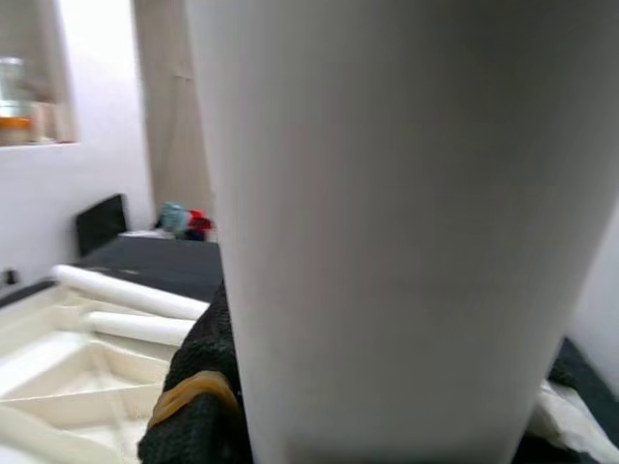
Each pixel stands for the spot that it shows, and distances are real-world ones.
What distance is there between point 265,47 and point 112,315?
48.8 cm

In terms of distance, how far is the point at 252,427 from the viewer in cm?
7.4

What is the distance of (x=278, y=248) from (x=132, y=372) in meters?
0.40

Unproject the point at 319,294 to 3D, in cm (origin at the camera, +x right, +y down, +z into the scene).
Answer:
(0.1, 1.2, 6.2)

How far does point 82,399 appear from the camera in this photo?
0.34 meters

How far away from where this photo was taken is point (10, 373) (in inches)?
15.93

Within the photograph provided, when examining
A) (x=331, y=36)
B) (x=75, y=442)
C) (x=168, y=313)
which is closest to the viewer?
(x=331, y=36)

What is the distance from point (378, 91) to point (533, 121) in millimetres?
21

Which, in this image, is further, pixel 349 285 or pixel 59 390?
pixel 59 390

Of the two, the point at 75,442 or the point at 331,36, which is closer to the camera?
the point at 331,36

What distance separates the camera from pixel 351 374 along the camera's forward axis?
0.07 m

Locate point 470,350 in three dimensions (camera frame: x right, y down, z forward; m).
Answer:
(0.026, 0.021, 0.064)

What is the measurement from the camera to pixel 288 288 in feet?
0.21

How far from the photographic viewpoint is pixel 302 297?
63 millimetres

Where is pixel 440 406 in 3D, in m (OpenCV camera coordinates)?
(0.023, 0.033, 0.068)

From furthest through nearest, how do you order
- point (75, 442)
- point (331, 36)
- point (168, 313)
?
point (168, 313) → point (75, 442) → point (331, 36)

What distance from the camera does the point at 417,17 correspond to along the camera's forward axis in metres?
0.05

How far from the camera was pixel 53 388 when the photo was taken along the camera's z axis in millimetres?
359

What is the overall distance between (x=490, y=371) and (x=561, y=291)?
0.02 meters

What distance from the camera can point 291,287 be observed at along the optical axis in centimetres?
6.3

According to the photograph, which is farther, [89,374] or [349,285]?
[89,374]
